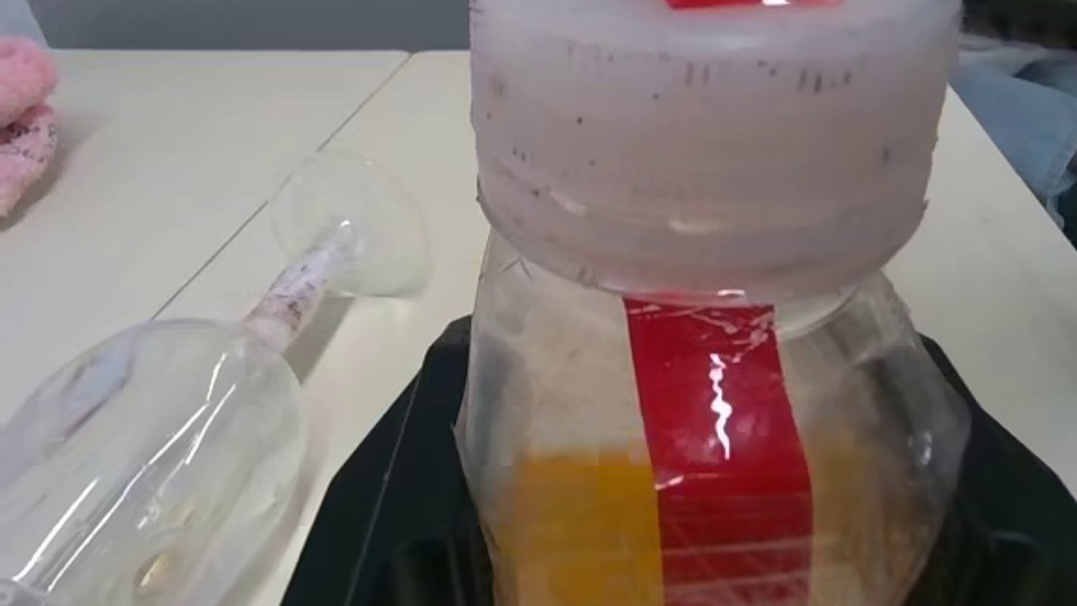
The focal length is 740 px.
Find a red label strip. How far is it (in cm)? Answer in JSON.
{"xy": [724, 444], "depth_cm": 5.7}
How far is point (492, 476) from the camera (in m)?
0.062
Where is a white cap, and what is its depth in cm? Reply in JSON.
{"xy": [612, 163], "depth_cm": 5.5}
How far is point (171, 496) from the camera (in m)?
0.212
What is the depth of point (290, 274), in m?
0.306
